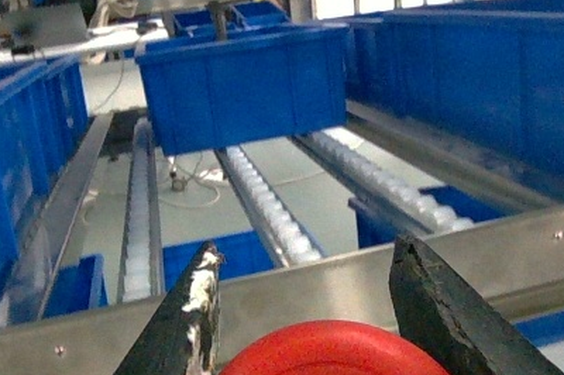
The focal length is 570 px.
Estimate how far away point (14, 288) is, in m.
0.477
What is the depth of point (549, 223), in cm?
49.1
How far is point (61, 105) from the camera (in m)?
0.939
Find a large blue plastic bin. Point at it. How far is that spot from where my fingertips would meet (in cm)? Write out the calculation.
Where the fingertips would meet: at (313, 260), depth ≈ 10.0 cm
Large blue plastic bin: at (264, 83), depth ≈ 93.3 cm
Forward = object depth − fingertip depth = 93.3 − 10.0 = 83.3 cm
Right of the fingertips ≈ -0.8 cm
Down from the fingertips ≈ -10.1 cm
Total distance = √(forward² + right² + down²) = √(83.3² + (-0.8)² + (-10.1)²) = 83.9 cm
